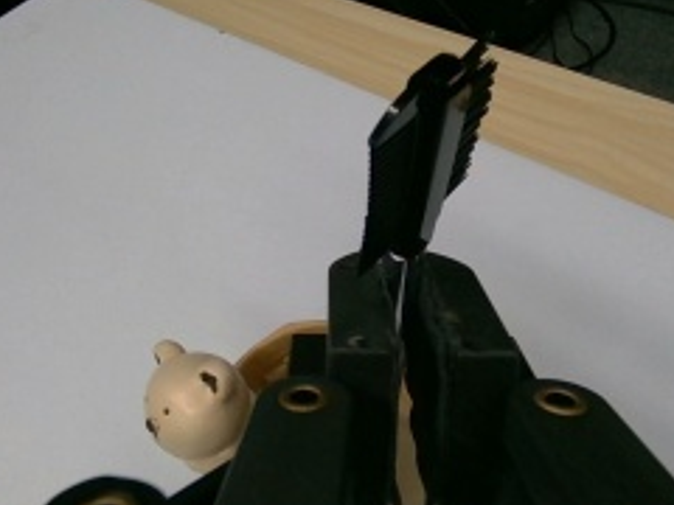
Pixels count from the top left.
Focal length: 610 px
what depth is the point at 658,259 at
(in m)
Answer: 0.259 m
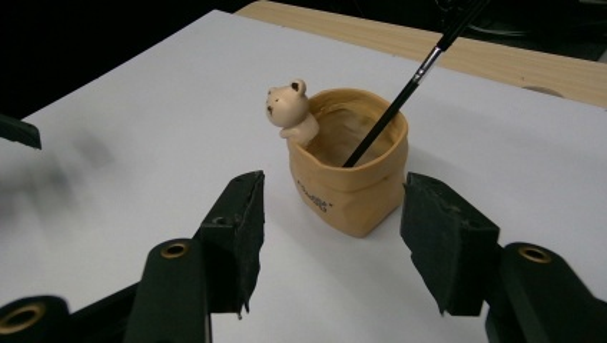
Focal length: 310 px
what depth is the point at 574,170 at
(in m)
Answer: 0.217 m
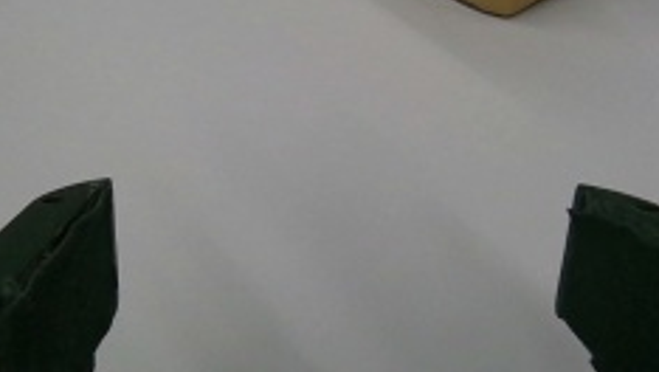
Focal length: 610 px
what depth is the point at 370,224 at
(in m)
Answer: 0.183 m
